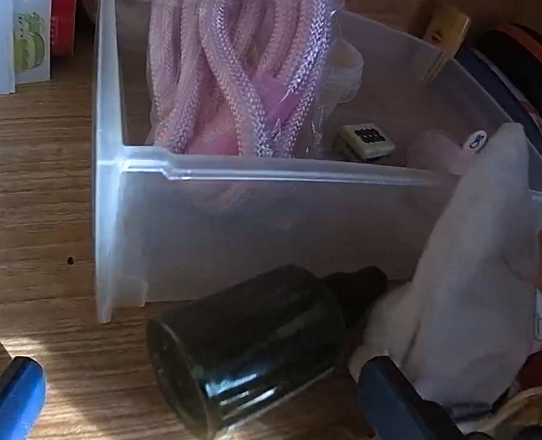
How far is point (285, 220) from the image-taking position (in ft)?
0.37

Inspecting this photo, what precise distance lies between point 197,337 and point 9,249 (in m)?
0.09

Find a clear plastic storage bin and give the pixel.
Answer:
[267, 221]

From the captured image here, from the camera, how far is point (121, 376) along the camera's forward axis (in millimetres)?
117

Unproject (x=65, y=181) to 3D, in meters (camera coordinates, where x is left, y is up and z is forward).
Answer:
(0.092, 0.019, 0.160)

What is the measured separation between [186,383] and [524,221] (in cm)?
12.9

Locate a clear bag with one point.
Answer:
[241,62]

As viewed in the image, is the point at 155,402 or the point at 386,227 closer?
the point at 155,402

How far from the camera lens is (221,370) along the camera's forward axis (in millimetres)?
95

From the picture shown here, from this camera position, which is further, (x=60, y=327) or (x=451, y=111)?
(x=451, y=111)

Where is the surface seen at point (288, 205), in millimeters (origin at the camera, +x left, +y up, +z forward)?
(-5, 4, 106)

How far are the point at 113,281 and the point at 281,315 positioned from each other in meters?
0.05

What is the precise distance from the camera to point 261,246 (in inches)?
4.88

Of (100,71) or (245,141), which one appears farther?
(245,141)

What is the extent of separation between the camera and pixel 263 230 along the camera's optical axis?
11.5cm

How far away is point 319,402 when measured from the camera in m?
0.14

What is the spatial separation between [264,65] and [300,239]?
0.07m

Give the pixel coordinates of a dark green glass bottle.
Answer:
(248, 342)

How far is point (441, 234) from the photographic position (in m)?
0.11

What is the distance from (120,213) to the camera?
8.6 cm
